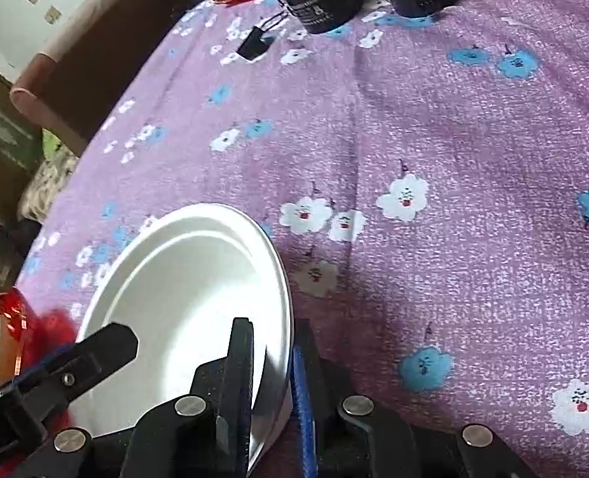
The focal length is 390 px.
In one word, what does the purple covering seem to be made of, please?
Fabric
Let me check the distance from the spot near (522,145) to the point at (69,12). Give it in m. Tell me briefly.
Approximately 2.666 metres.
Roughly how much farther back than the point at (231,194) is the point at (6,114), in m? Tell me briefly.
By about 2.259 metres.
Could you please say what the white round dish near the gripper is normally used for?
Holding or serving food
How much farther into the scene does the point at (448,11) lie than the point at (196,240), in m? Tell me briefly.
Estimated 0.060 metres.
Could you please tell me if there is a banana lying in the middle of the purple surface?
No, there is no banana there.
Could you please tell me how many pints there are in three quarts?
There are six pints in three quarts.
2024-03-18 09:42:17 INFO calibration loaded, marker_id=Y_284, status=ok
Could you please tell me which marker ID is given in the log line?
Y_284
